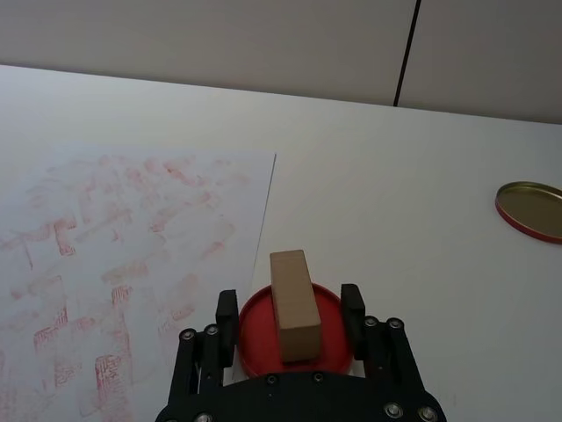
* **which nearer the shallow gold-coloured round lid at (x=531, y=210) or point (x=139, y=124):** the shallow gold-coloured round lid at (x=531, y=210)
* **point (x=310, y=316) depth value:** 6 inches
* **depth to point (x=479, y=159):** 12 inches
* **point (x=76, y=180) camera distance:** 11 inches
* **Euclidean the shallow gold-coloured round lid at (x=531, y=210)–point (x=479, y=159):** 3 inches
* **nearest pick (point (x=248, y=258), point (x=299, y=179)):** point (x=248, y=258)
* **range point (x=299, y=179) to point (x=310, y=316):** 6 inches
